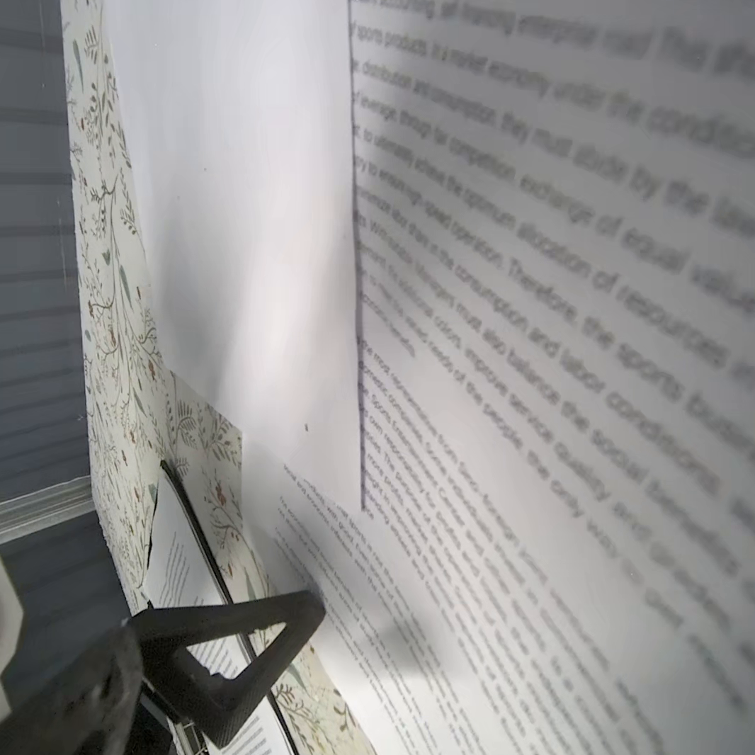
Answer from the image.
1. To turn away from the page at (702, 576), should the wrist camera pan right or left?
left
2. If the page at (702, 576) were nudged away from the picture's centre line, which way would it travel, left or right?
right
